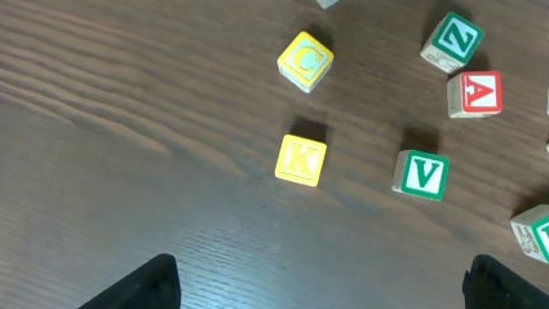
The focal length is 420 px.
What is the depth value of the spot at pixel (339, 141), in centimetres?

approx. 31.7 centimetres

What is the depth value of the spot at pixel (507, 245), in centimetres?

approx. 30.5 centimetres

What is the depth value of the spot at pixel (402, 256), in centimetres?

approx. 31.1 centimetres

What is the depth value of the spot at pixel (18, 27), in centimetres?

approx. 33.8 centimetres

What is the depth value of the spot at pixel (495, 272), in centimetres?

approx. 8.0 centimetres

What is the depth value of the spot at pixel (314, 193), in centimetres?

approx. 31.7 centimetres

